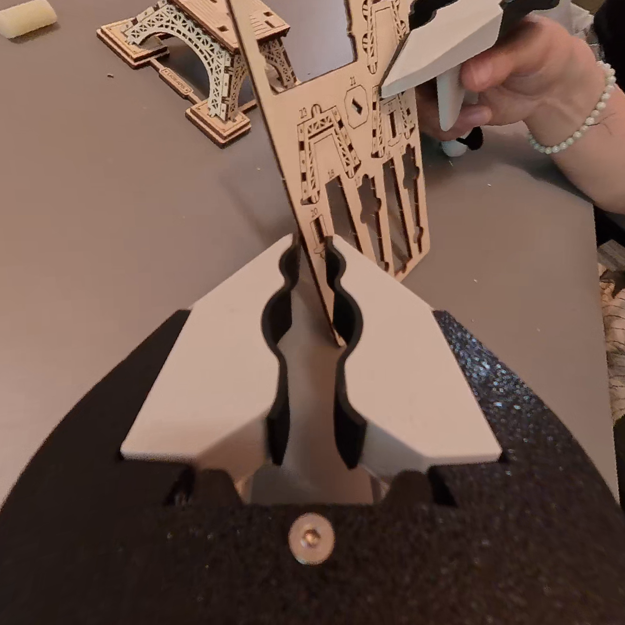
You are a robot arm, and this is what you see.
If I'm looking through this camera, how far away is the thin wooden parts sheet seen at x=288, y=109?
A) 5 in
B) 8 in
A
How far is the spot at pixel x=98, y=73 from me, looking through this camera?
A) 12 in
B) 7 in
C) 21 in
B
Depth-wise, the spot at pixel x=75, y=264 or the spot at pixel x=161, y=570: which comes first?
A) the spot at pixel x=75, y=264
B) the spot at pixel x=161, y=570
B
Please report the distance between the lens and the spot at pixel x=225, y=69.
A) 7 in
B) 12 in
A
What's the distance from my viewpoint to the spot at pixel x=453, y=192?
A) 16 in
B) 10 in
B
